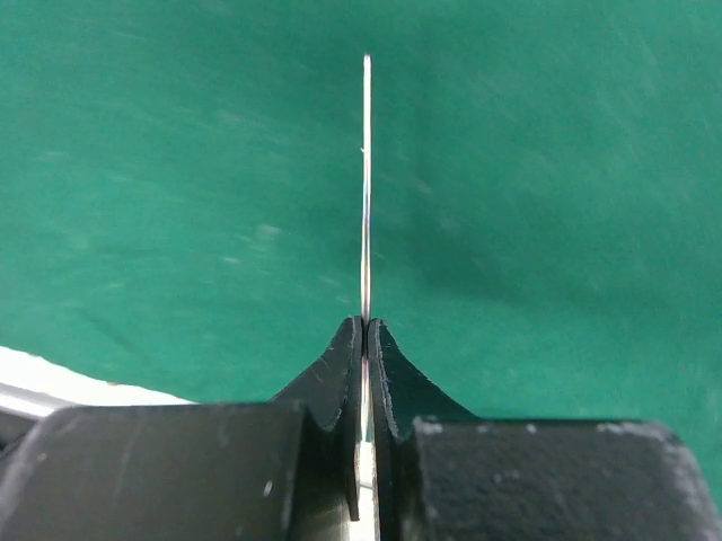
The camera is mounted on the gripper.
how far away is point (348, 363) from the camera in this shot
I need it in m. 0.103 m or so.
Depth comparison between point (650, 206) and point (114, 284): which is farther? I think point (114, 284).
How far off is point (114, 284) from point (143, 321) in m? Just about 0.025 m.
Estimate the distance between the camera and point (139, 140). I need it in m. Around 0.187 m.
